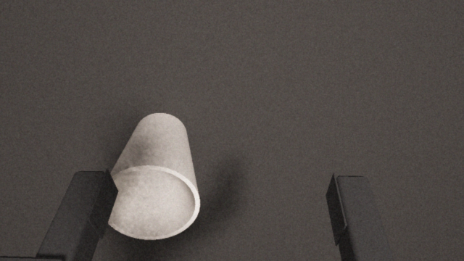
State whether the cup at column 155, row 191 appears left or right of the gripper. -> left
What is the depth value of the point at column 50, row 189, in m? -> around 0.315 metres
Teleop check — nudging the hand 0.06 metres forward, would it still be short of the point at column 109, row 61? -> yes
